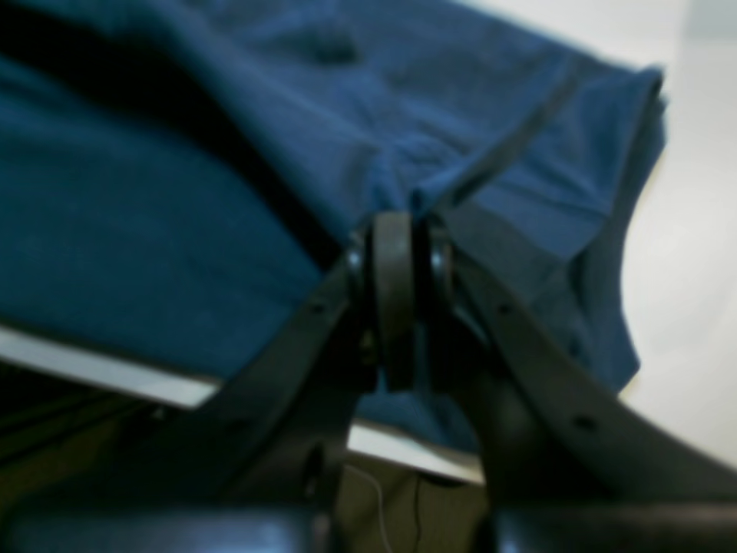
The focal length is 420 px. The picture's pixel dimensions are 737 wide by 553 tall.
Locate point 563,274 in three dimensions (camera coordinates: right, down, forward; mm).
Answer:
(89, -1, 185)

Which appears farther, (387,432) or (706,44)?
(706,44)

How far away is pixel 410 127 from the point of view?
0.190m

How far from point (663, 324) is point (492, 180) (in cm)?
12.8

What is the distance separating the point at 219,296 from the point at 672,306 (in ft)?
0.766

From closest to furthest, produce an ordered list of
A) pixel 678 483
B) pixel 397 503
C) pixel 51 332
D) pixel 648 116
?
pixel 678 483
pixel 51 332
pixel 648 116
pixel 397 503

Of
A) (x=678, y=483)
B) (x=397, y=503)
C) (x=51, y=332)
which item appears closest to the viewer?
(x=678, y=483)

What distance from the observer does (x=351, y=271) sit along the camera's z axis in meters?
0.094

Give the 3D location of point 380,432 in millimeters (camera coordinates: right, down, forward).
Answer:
(6, 70, 189)

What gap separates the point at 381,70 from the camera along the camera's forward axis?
0.193 m

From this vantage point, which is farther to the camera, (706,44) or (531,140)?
(706,44)

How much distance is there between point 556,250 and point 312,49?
0.466 feet

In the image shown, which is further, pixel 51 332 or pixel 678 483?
pixel 51 332

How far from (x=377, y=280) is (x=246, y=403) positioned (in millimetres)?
41

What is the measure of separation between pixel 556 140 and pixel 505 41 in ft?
0.190

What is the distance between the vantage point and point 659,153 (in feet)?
0.733

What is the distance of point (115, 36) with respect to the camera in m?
0.184

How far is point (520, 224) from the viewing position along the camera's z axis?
0.615 ft

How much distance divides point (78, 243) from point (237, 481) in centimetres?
17.1

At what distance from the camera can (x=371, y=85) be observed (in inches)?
7.55

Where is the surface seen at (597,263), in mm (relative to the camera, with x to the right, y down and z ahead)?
(112, -7, 195)

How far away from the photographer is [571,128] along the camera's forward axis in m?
0.202

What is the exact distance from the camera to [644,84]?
22.0 cm
